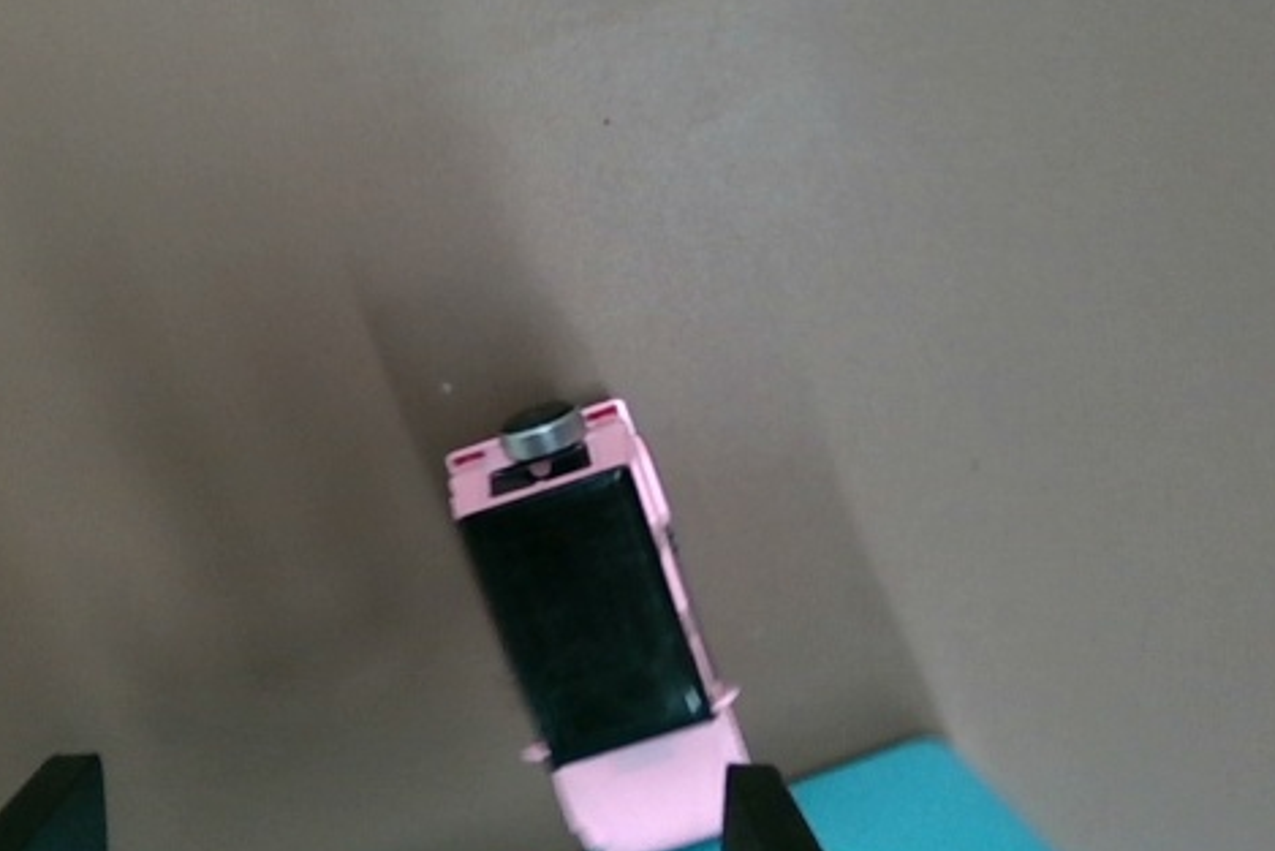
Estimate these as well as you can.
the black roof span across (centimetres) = 4.2
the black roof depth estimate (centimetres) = 24.6
